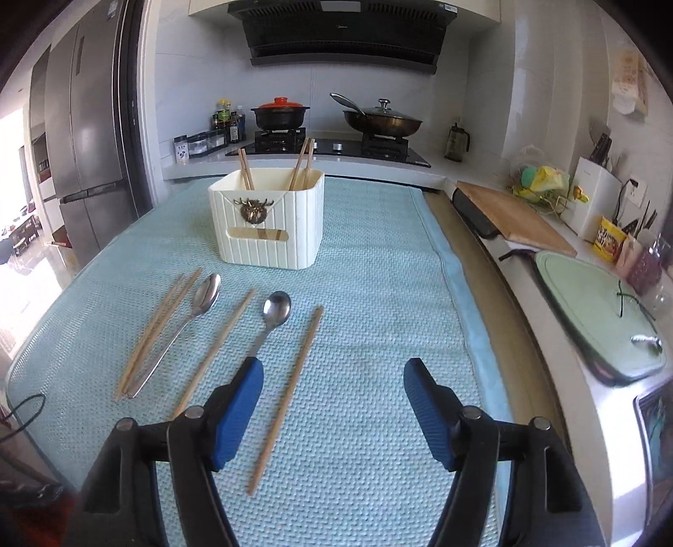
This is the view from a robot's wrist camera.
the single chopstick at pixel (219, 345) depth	0.271 m.
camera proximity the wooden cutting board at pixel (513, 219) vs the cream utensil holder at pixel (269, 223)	The cream utensil holder.
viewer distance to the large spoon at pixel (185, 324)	0.286 m.
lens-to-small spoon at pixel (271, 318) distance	0.297 m.
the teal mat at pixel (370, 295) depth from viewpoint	0.356 m.
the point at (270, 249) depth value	0.367 m.
